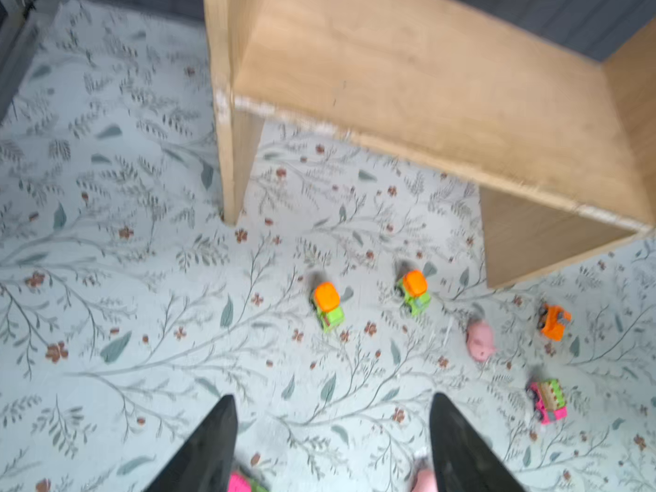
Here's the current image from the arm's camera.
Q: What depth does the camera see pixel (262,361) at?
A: 14.1 inches
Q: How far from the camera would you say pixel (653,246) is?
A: 23.4 inches
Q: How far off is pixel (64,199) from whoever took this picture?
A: 14.3 inches
